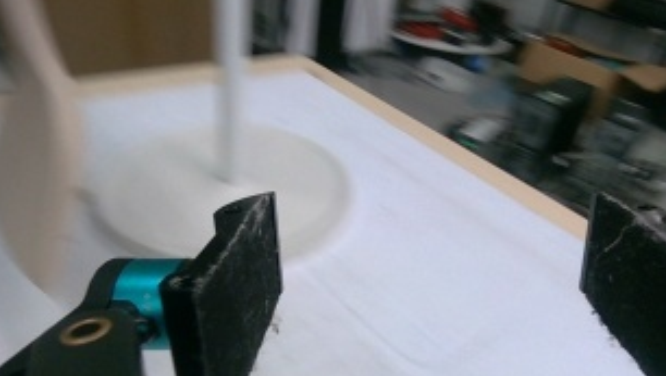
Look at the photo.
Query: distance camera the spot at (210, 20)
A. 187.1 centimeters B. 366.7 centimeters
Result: A. 187.1 centimeters
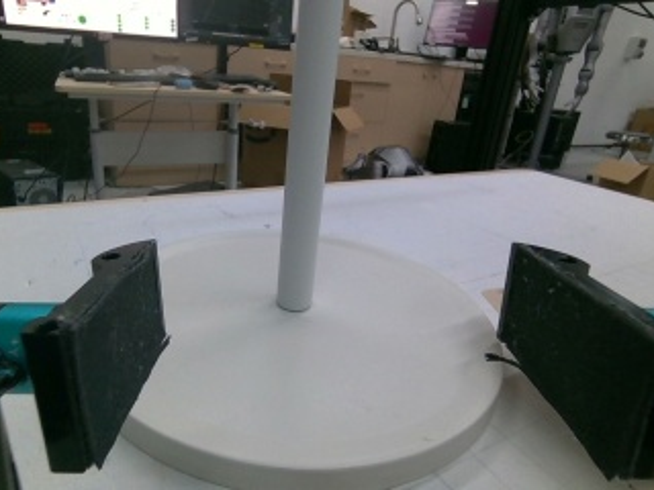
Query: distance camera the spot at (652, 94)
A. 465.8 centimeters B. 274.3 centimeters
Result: A. 465.8 centimeters
